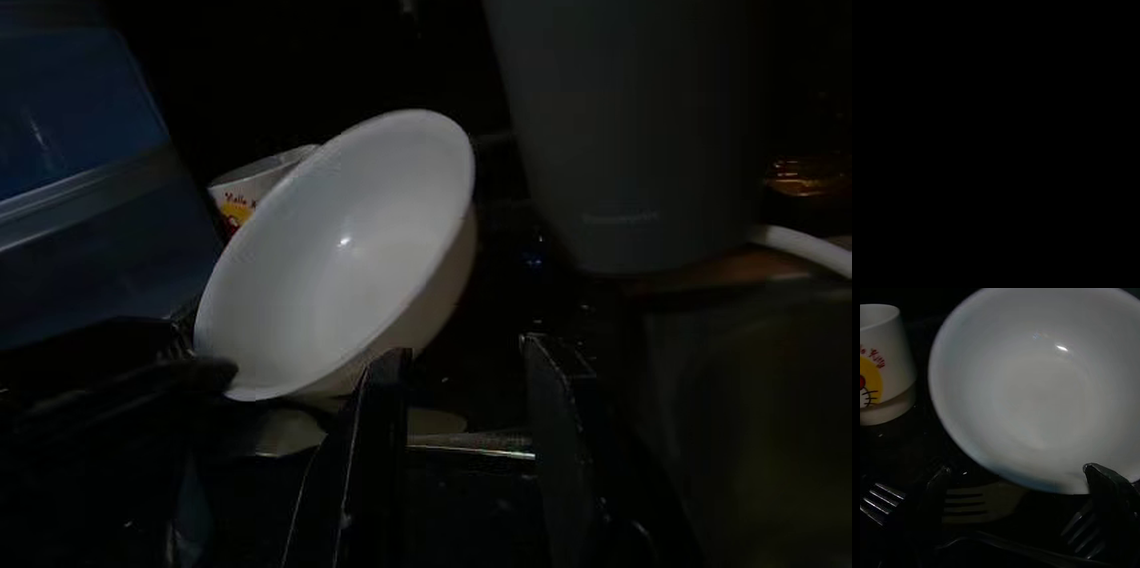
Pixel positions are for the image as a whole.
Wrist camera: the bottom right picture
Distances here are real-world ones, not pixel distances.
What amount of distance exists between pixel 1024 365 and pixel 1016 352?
0.012m

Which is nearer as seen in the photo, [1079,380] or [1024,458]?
[1024,458]

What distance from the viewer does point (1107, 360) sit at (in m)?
0.169

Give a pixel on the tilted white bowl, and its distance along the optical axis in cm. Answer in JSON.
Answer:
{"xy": [1057, 387], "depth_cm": 17.4}

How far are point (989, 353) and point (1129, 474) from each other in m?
0.119

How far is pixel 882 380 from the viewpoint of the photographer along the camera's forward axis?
181mm

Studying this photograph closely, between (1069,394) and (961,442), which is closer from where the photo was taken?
(961,442)

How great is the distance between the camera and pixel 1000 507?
142 mm

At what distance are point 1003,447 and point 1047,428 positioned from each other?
0.034 m

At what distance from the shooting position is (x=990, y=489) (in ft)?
0.491

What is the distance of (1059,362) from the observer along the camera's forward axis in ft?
0.594

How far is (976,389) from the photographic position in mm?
164

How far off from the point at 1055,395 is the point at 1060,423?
22mm

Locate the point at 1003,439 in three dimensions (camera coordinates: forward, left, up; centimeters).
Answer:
(15.1, -0.2, -0.7)

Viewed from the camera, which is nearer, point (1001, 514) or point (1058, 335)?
point (1001, 514)

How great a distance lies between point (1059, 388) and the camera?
173 mm

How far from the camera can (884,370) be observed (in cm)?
17.9

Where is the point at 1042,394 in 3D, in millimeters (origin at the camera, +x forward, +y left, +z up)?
(170, -31, 24)
